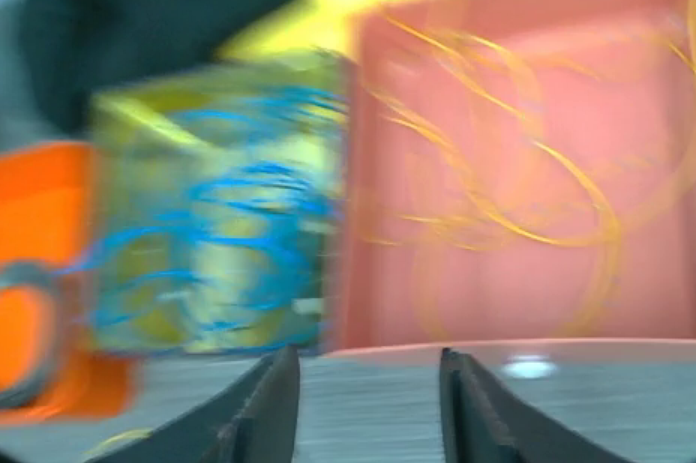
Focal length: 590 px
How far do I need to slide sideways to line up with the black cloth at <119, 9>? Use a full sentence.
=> The left-right offset of the black cloth at <119, 9> with respect to the end effector is 7.5 in left.
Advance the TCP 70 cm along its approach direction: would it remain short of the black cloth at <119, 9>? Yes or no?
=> No
